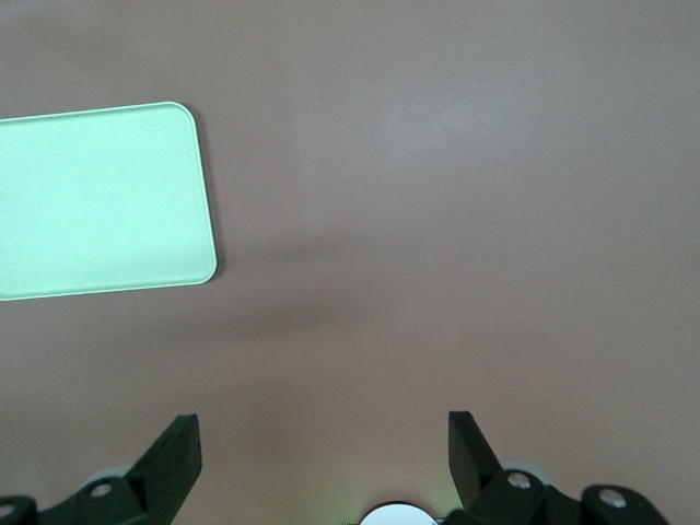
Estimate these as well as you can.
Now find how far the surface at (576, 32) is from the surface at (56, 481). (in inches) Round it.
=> about 43 inches
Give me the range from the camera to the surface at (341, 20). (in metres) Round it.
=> about 0.57 metres
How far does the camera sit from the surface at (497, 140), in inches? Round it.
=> about 23 inches
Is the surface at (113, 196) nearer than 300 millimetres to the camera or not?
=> no
